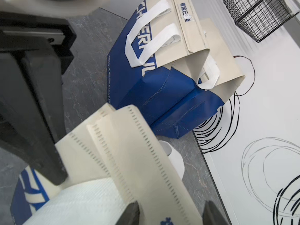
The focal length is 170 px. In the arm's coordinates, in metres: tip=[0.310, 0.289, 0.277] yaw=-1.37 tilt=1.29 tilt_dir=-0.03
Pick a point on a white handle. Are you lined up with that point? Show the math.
White handle: pixel (68, 208)
Where the gripper would land if lowered vertically: (168, 210)
Error right in the picture ≈ -0.042 m
Error up in the picture ≈ 0.002 m
Picture right, in the arm's axes = (cos(yaw), sin(yaw)) = (cos(-1.37), sin(-1.37)) = (0.199, -0.980)
Picture up, in the arm's axes = (-sin(yaw), cos(yaw)) = (0.980, 0.199)
Move = error right · picture right + error up · picture up = -0.042 · (0.199, -0.980) + 0.002 · (0.980, 0.199) = (-0.006, 0.042) m
Target = tip + move = (0.310, 0.289) + (-0.006, 0.042) = (0.304, 0.331) m
Length of the move = √((-0.006)² + 0.042²) = 0.042 m
Lined up (within 0.02 m)? 0.042 ≥ 0.02, so no
